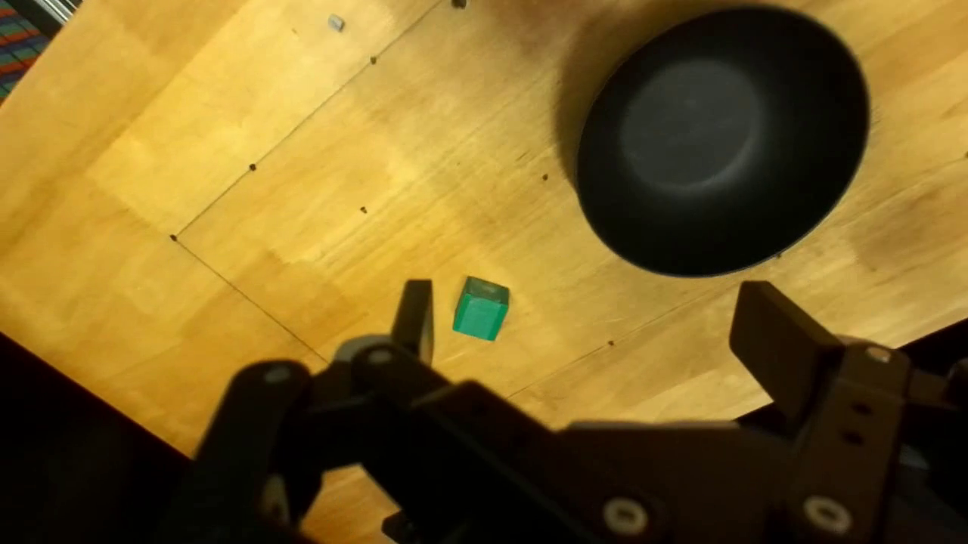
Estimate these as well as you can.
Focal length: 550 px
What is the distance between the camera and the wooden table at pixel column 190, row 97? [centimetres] 40 cm.
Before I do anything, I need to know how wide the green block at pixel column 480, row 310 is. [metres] 0.04 m.
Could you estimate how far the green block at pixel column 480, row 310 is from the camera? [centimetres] 45 cm.
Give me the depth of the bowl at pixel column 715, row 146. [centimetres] 40 cm.
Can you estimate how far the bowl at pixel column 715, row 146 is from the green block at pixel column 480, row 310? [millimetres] 216 mm.
